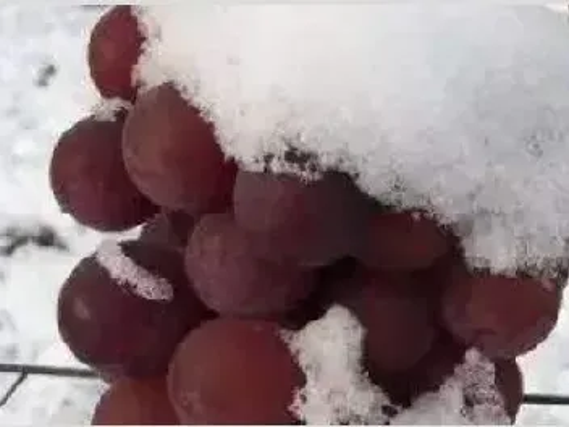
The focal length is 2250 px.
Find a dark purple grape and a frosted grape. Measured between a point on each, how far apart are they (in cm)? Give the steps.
Dark purple grape: at (128, 309), depth ≈ 38.5 cm
Frosted grape: at (175, 154), depth ≈ 36.9 cm
Difference in the image plane ≈ 2.8 cm
Depth difference = 38.5 - 36.9 = 1.6 cm
Distance = √(difference in the image plane² + depth difference²) = √(2.8² + 1.6²) = 3.2 cm
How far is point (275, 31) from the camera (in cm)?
37.5
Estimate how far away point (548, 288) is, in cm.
38.4
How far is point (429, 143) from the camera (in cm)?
37.2
